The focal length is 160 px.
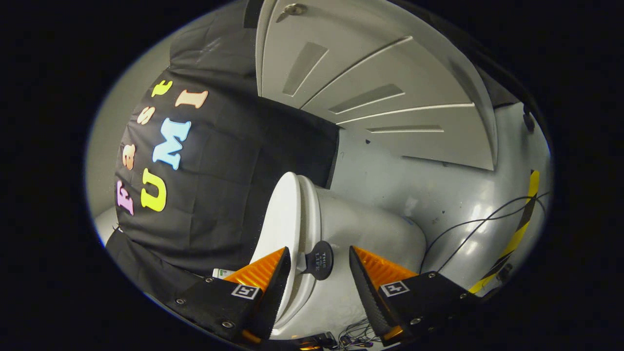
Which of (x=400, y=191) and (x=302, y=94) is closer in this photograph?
(x=302, y=94)

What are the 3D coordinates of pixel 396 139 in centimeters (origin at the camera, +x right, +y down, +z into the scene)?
(20.7, -12.8, 37.4)

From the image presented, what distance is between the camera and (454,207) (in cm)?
38.3

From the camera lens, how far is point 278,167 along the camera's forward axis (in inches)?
42.59

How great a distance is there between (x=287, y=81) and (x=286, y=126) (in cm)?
90.7

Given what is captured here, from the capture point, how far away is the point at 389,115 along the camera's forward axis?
9.93 inches

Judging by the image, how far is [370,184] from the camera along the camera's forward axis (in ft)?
2.632

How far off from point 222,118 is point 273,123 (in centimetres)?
38.3

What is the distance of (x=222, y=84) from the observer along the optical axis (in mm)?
816

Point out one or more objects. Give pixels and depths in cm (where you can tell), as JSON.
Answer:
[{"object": "white door", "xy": [370, 77], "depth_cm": 15.8}, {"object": "floor", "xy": [419, 194], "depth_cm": 52.9}, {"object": "toilet bowl", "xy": [370, 234]}, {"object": "toilet lid", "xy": [282, 215]}]

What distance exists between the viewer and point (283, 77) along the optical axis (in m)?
0.224

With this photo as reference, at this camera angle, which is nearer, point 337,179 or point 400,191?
point 400,191

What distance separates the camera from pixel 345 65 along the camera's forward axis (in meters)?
0.149

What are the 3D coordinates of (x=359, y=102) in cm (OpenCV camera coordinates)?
(7.4, -16.7, 25.1)

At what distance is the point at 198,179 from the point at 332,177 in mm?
958

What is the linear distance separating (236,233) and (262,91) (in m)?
1.011

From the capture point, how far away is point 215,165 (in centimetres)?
89.2

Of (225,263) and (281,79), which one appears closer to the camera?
(281,79)
